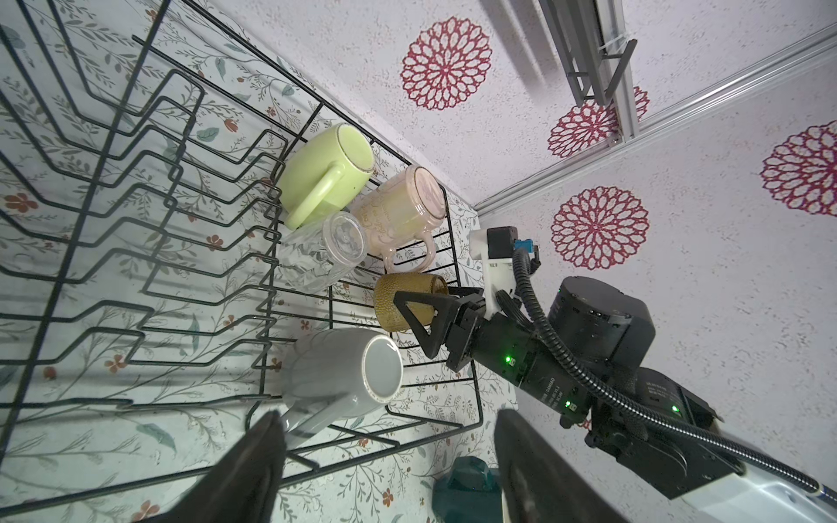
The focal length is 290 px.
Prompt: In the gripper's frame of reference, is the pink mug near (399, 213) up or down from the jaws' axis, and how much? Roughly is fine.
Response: down: 3 centimeters

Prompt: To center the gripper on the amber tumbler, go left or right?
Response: right

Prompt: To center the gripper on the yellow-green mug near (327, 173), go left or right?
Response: left

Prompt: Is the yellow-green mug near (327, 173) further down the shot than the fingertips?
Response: no

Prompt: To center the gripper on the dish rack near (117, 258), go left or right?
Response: left

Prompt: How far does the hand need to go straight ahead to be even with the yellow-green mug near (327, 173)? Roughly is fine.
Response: 24 centimeters

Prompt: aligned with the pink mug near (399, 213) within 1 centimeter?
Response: no

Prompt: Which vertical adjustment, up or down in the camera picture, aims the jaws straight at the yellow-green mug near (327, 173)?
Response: up

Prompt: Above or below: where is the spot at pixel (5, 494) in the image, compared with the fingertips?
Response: below

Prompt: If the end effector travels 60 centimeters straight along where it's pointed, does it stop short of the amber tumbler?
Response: no

